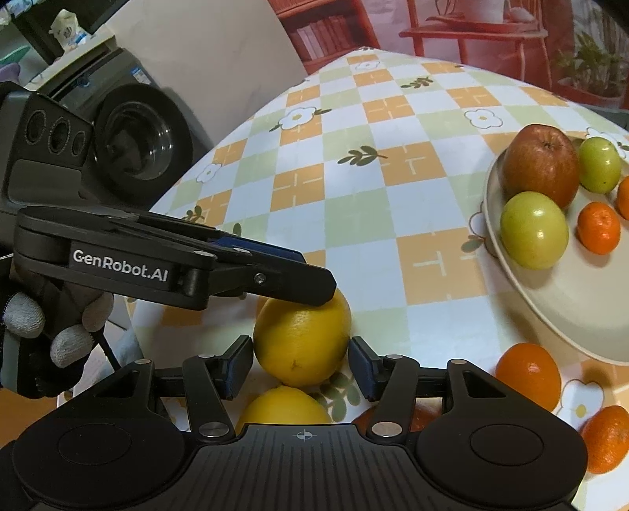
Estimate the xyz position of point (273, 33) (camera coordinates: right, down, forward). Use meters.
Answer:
(-0.100, -0.853, 0.774)

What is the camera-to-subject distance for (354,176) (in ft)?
0.843

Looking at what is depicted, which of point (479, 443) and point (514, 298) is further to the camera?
point (514, 298)

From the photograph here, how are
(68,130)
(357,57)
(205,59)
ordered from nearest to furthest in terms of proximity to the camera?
(68,130), (357,57), (205,59)

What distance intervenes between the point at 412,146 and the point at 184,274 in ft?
0.811

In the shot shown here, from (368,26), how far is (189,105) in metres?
0.850

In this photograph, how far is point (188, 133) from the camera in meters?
1.059

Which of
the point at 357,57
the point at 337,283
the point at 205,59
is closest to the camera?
the point at 337,283

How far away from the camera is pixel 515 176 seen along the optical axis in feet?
0.488

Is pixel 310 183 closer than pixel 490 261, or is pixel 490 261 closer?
pixel 490 261

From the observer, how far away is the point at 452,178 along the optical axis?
0.699ft

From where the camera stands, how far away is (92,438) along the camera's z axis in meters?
0.044

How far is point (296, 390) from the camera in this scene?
130mm

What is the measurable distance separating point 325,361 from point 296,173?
0.218 m

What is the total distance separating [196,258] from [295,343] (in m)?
0.059

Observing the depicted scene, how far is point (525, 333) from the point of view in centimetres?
13.6

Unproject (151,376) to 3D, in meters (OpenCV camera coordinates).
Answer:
(-0.045, 0.030, 0.076)

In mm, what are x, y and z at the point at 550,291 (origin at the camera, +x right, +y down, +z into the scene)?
(158, 10, 136)

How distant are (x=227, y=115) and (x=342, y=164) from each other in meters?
1.077

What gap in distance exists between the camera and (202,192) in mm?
351

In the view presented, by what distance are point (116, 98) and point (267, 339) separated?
1.096 metres

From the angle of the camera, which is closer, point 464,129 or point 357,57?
point 464,129

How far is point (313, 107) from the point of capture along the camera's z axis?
1.167 ft
